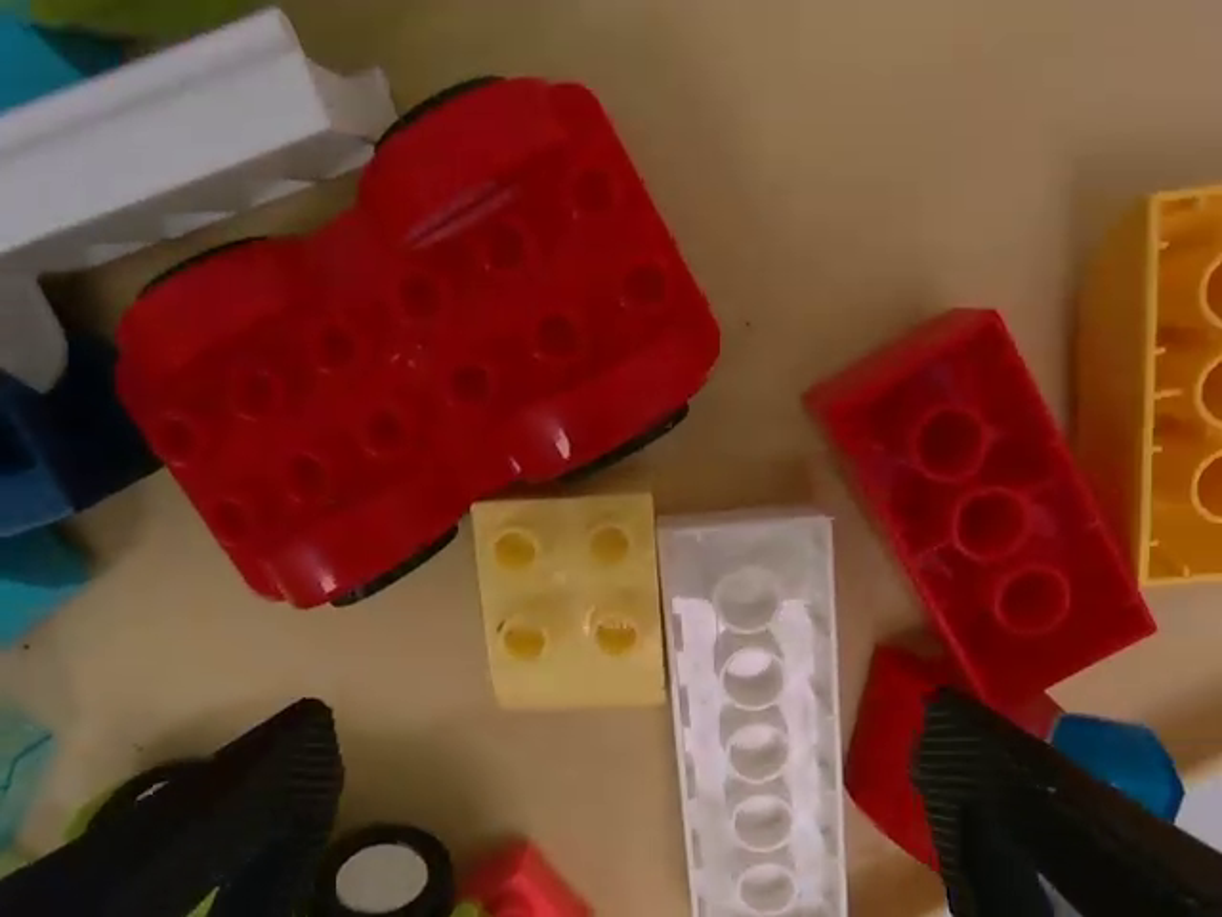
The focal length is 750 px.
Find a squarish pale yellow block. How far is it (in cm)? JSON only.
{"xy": [571, 602], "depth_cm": 13.3}
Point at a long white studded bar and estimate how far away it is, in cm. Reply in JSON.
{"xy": [755, 707], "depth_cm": 14.1}
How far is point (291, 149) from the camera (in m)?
0.106
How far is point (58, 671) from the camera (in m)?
0.164
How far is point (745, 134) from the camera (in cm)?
13.6
